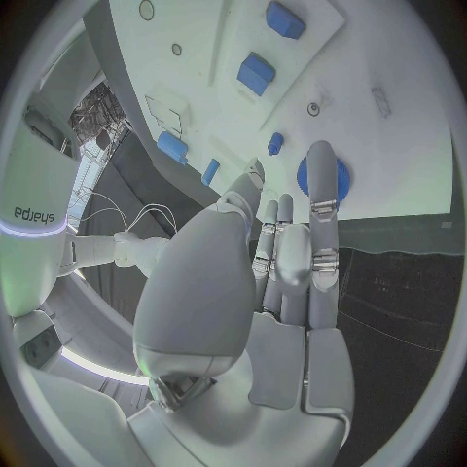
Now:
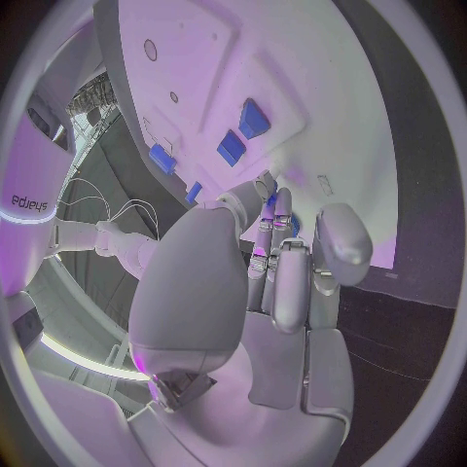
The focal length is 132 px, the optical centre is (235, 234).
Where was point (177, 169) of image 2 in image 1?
[189, 158]
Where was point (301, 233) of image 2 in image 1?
[352, 190]
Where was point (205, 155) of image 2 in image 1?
[220, 114]
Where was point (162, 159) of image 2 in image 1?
[172, 145]
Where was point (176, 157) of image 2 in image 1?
[186, 139]
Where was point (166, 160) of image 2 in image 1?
[176, 145]
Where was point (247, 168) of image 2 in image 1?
[277, 107]
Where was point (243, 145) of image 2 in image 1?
[271, 67]
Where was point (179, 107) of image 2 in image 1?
[184, 60]
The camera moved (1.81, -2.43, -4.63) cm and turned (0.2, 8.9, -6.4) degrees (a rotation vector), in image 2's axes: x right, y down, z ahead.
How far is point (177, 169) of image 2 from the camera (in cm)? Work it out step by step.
Same point in image 1: (189, 158)
Lens distortion: too large to triangulate
Estimated depth ≈ 31.1 cm
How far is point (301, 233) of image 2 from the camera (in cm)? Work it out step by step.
Same point in image 1: (352, 190)
Lens distortion: too large to triangulate
Estimated depth ≈ 17.3 cm
